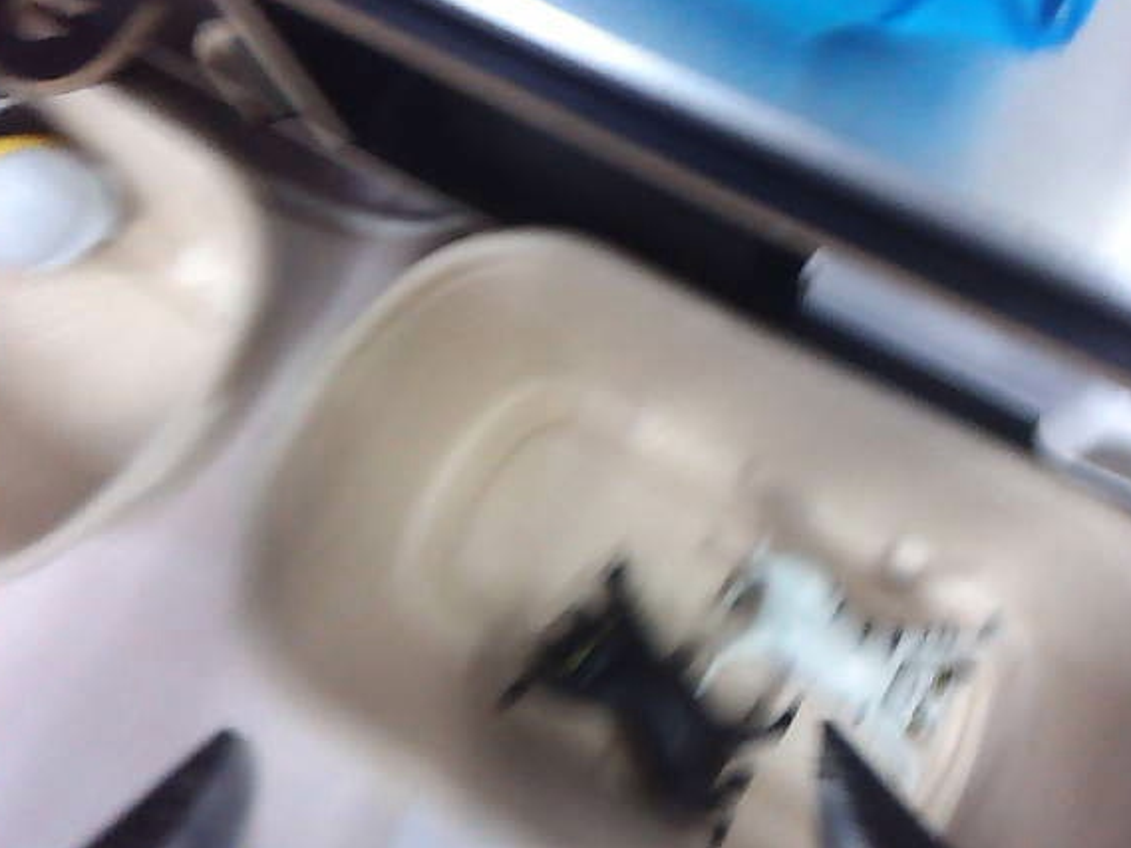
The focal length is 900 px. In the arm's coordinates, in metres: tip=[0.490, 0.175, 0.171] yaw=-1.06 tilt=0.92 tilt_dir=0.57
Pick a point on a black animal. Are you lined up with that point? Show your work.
Black animal: at (603, 660)
Going straight down, the gripper lands at: (622, 738)
Offset right in the picture ≈ -0.005 m
Offset up in the picture ≈ 0.016 m
Picture right, in the arm's axes = (cos(yaw), sin(yaw)) = (cos(-1.06), sin(-1.06)) = (0.489, -0.872)
Picture up, in the arm's axes = (-sin(yaw), cos(yaw)) = (0.872, 0.489)
Move = offset right × picture right + offset up × picture up = -0.005 × (0.489, -0.872) + 0.016 × (0.872, 0.489) = (0.012, 0.012) m
Target = tip + move = (0.490, 0.175) + (0.012, 0.012) = (0.502, 0.187) m
Length of the move = √(0.012² + 0.012²) = 0.017 m
Lined up (within 0.02 m)? 0.017 < 0.02, so yes
